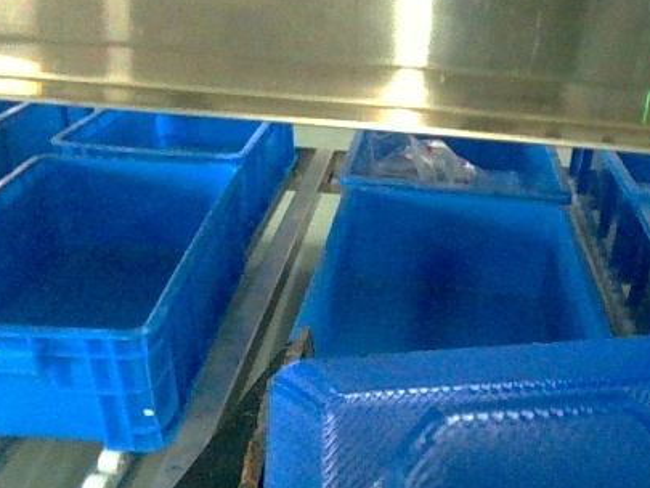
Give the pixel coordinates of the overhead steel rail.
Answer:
(394,10)

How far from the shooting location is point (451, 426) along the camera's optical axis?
0.063m

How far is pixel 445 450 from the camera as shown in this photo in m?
0.062

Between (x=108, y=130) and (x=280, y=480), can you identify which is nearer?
(x=280, y=480)

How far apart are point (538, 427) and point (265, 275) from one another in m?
0.941

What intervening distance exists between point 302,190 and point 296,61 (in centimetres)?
96.1

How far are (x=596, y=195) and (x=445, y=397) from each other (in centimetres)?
113.9

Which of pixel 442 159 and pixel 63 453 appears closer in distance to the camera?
pixel 63 453

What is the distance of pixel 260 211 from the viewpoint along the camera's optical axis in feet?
3.769

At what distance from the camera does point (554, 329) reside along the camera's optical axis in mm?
851

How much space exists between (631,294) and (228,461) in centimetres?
95.0

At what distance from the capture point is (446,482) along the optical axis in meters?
0.060

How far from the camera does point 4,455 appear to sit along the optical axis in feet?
2.450

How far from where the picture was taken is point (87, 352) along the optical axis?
648 millimetres

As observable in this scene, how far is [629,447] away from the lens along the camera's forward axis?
2.35 inches

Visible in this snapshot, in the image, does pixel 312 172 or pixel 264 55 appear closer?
pixel 264 55

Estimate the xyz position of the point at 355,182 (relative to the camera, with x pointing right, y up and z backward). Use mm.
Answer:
(45, 89, -934)

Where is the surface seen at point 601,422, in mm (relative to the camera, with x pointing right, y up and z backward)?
(27, -18, -61)
